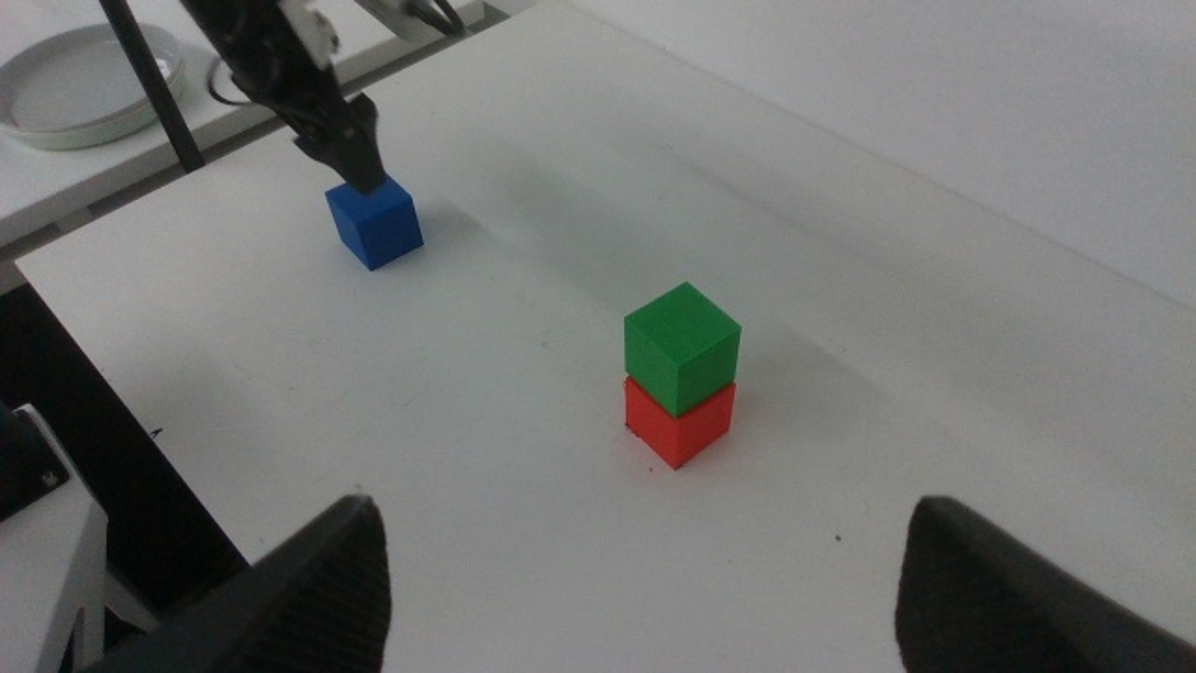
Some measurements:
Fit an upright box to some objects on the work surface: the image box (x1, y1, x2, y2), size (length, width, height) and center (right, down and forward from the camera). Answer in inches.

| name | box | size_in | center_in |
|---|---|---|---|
| red cube | [624, 378, 736, 469] | [2.6, 1.3, 2.0] | [2.0, 2.3, 21.3] |

